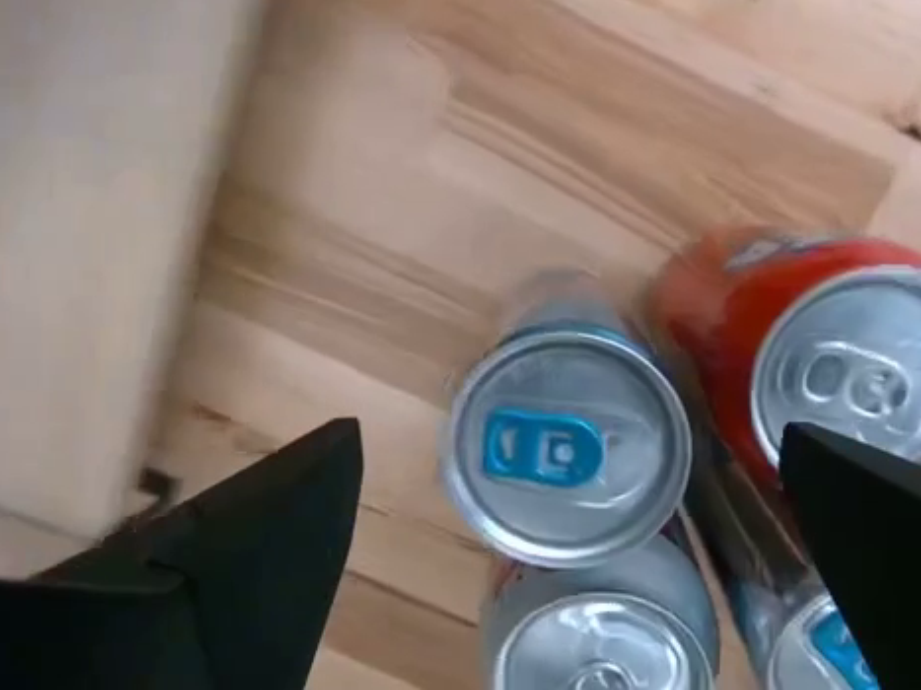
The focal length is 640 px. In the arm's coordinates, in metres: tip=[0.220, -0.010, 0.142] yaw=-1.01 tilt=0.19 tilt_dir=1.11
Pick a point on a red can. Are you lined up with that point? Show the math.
Red can: pixel (833, 336)
Where the gripper would land: (589, 400)
Gap right in the image ≈ 0.052 m
Gap up in the image ≈ 0.013 m
Image right, in the arm's axes = (cos(yaw), sin(yaw)) = (cos(-1.01), sin(-1.01)) = (0.532, -0.847)
Image up, in the arm's axes = (-sin(yaw), cos(yaw)) = (0.847, 0.532)
Move = gap right * image right + gap up * image up = 0.052 * (0.532, -0.847) + 0.013 * (0.847, 0.532) = (0.039, -0.037) m
Goal = tip + move = (0.220, -0.010) + (0.039, -0.037) = (0.259, -0.047) m
Distance to move = sqrt(0.039^2 + (-0.037)^2) = 0.054 m
Lined up (within 0.02 m)? 0.054 >= 0.02, so no
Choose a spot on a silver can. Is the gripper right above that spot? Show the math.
Silver can: pixel (565, 450)
Where the gripper would land: (589, 400)
Gap right in the image ≈ -0.006 m
Gap up in the image ≈ -0.011 m
Image right, in the arm's axes = (cos(yaw), sin(yaw)) = (cos(-1.01), sin(-1.01)) = (0.532, -0.847)
Image up, in the arm's axes = (-sin(yaw), cos(yaw)) = (0.847, 0.532)
Move = gap right * image right + gap up * image up = -0.006 * (0.532, -0.847) + (-0.011) * (0.847, 0.532) = (-0.013, -0.001) m
Goal = tip + move = (0.220, -0.010) + (-0.013, -0.001) = (0.207, -0.011) m
Distance to move = sqrt((-0.013)^2 + (-0.001)^2) = 0.013 m
Lined up (within 0.02 m)? 0.013 < 0.02, so yes
